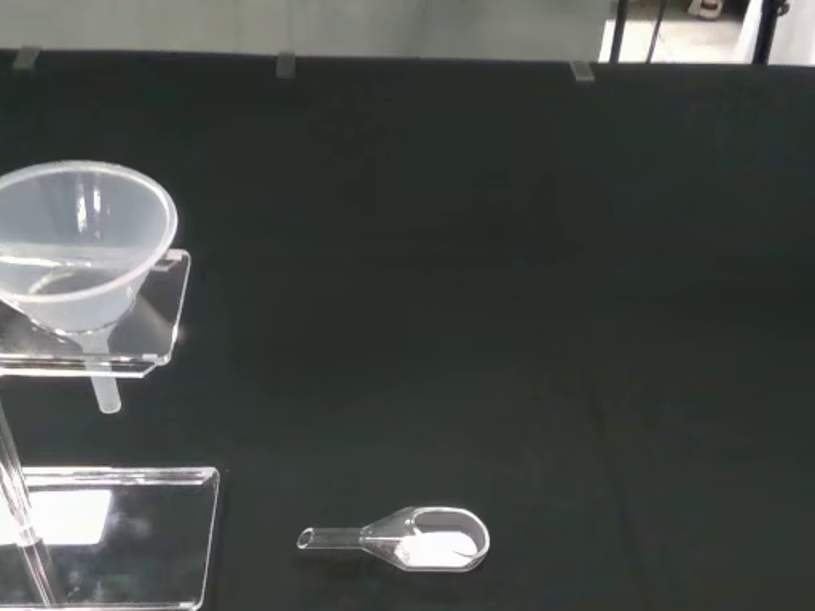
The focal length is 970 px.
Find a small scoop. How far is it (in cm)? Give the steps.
Position in the image: (412, 538)
Endpoints: (299, 539), (488, 539)
Size in the image = 488 - 299 = 189 px
Physical size ≈ 10.7 cm
Distance from the camera = focal length * physical size / size in the image = 970 * 10.7 / 189 = 54.9 cm
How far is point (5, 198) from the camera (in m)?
0.417
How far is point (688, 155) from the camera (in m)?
0.884
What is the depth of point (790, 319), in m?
0.724
